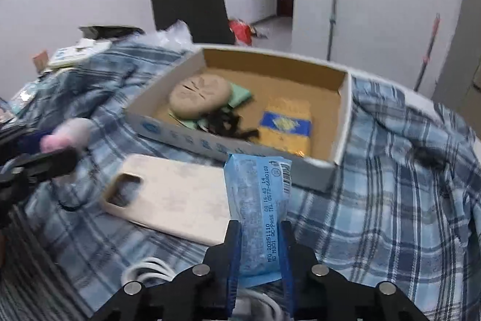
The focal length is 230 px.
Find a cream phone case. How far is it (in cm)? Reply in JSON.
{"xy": [172, 196], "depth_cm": 18.5}
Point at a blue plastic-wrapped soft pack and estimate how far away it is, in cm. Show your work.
Location: (257, 203)
Edge pixels: (257, 156), (257, 284)
Size in the image = 284 − 156 = 128 px
Real size ≈ 7.6 cm
Distance = focal length × real size ÷ size in the image = 230 × 7.6 ÷ 128 = 13.7 cm
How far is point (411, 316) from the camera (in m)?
0.048
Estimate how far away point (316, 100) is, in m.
0.288
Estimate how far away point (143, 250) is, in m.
0.160
